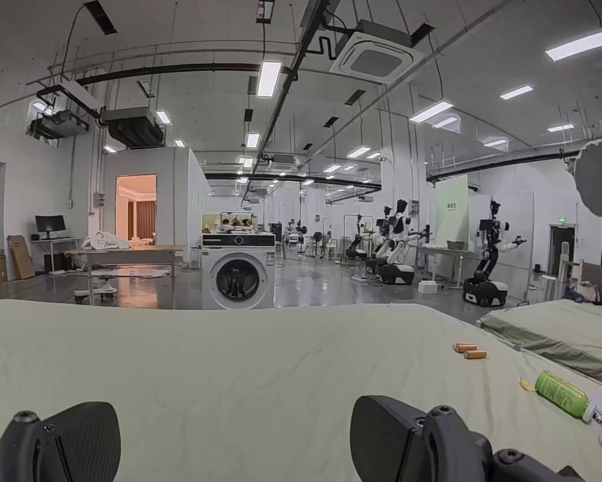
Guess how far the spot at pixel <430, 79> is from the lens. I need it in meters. 6.399 meters
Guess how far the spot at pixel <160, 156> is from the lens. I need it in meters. 6.218 meters
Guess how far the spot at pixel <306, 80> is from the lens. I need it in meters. 7.070 meters
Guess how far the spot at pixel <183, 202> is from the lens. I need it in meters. 6.418 meters
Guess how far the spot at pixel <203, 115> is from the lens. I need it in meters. 8.658 meters
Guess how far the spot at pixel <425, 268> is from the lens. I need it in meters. 6.633 meters
